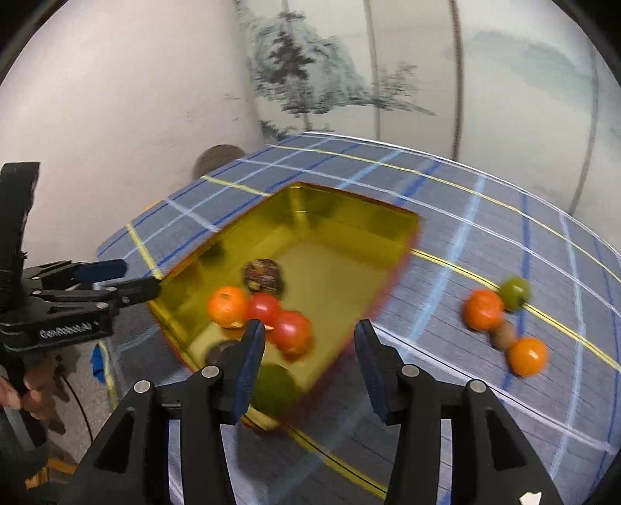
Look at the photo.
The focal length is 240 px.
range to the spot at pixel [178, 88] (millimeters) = 1082
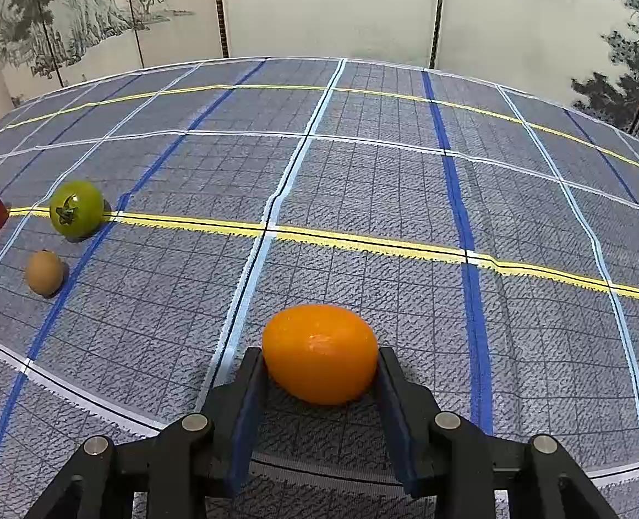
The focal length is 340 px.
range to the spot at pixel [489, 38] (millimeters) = 536
